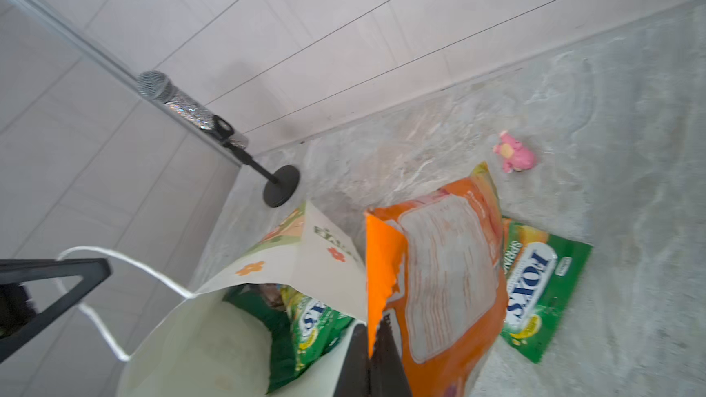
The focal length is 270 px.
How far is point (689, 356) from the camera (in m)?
0.245
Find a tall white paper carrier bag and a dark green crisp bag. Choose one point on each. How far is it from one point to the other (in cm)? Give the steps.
Tall white paper carrier bag: pixel (201, 362), depth ≈ 32.9 cm
Dark green crisp bag: pixel (544, 258), depth ≈ 34.1 cm
Gap across the image ≈ 43.4 cm
Depth gap = 34.1 - 32.9 = 1.2 cm
Total distance = √(gap across the image² + depth gap²) = √(43.4² + 1.2²) = 43.4 cm
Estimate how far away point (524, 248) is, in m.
0.358
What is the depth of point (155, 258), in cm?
71.9
